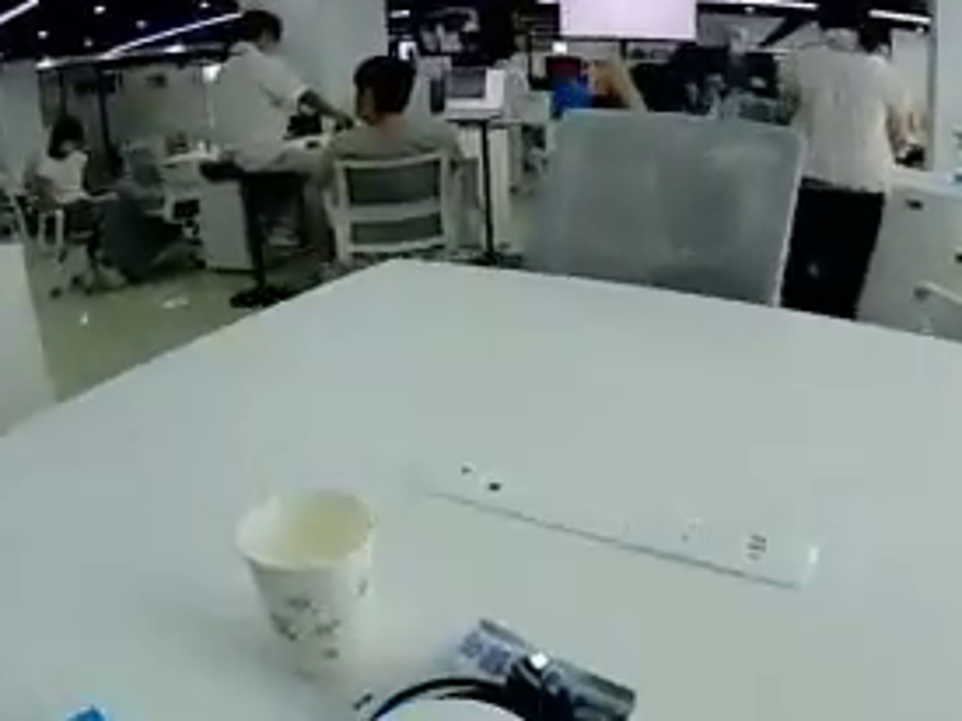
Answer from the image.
To grasp the paper cup at (x=309, y=544), what opening width is needed? (Unit: cm) -> 5.7 centimetres
Whats the length of the paper cup at (x=309, y=544)
(Unit: cm) -> 9.9 centimetres
I'm trying to tell which is farther from the camera, the white power strip at (x=750, y=551) or the paper cup at (x=309, y=544). -> the white power strip
